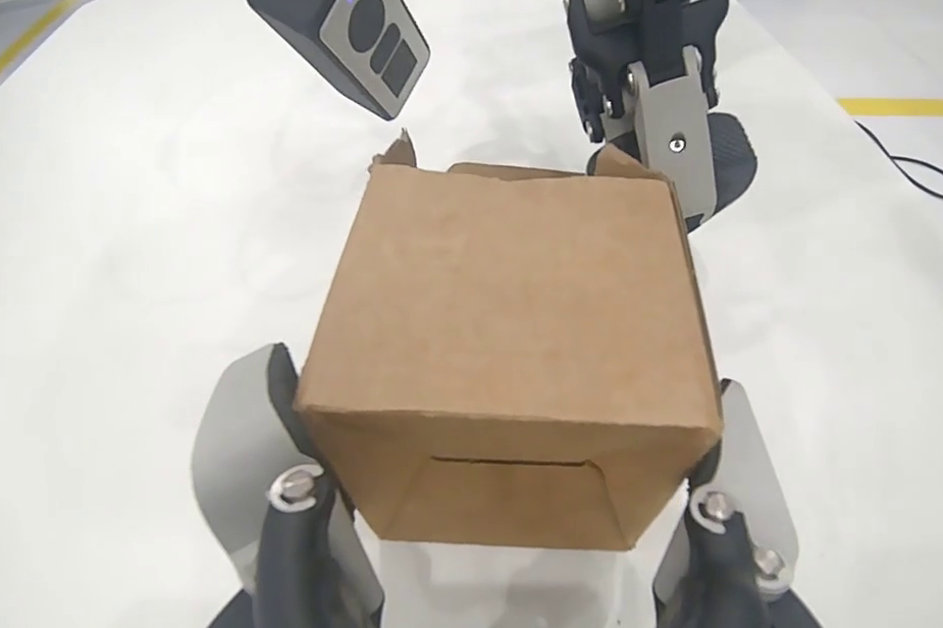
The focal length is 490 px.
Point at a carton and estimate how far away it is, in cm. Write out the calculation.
Pixel: (516, 280)
Edges: (310, 348), (714, 364)
Apparent size = √((714 - 310)² + (364 - 348)²) = 404 px
True size ≈ 8.2 cm
Distance = focal length · true size / apparent size = 490 · 8.2 / 404 = 9.9 cm
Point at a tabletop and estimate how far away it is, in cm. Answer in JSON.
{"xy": [75, 322], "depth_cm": 20.2}
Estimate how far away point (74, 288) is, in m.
0.21
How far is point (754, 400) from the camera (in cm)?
18.9
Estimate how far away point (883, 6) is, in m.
1.88
